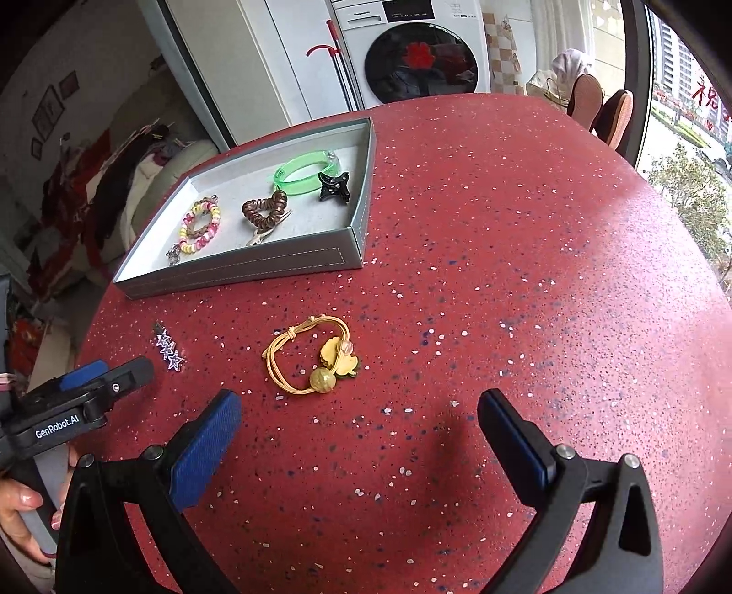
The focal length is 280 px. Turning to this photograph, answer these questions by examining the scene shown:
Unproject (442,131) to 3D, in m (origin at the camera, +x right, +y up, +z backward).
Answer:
(0.104, 0.227, -0.287)

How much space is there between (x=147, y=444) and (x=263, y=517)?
118mm

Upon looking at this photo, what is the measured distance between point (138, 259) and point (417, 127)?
0.40m

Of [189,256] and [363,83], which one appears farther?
[363,83]

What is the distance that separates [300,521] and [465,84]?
56.73 inches

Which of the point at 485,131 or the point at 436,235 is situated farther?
the point at 485,131

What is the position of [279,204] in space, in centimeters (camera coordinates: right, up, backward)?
(-6.7, 9.1, -21.8)

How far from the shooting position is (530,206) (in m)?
0.19

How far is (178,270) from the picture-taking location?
0.663ft

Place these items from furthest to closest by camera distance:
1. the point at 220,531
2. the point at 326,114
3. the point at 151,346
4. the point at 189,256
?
the point at 326,114, the point at 189,256, the point at 151,346, the point at 220,531

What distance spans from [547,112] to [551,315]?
0.40 m

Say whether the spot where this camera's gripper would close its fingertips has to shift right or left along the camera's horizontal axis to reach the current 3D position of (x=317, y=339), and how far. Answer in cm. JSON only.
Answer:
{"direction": "left", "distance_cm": 2.6}

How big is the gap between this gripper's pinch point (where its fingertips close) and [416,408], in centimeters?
3.0

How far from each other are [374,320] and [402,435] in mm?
69

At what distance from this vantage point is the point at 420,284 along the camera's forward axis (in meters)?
0.17

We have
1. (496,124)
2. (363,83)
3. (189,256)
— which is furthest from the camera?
(363,83)

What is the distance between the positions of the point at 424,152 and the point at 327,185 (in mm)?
120

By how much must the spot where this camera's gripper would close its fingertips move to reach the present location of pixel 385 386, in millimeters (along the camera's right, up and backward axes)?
(13, -2, -13)

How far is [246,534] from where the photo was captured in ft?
0.36

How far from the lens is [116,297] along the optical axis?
0.942 ft

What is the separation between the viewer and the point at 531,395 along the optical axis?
4.66 inches

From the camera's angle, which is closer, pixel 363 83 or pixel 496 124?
pixel 496 124

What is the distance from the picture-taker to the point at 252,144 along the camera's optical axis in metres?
0.43

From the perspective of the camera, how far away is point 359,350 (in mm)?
158

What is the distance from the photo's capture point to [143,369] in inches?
6.15

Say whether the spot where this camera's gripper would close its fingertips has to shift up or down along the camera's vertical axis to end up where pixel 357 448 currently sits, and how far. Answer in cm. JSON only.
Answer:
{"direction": "down", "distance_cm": 3.1}

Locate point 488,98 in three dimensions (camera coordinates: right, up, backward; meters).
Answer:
(0.226, 0.374, -0.342)
